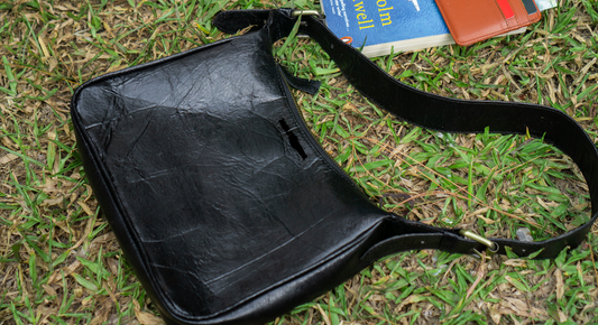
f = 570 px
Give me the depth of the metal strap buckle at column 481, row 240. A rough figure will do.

51 cm

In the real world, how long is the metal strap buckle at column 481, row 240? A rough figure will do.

4 cm

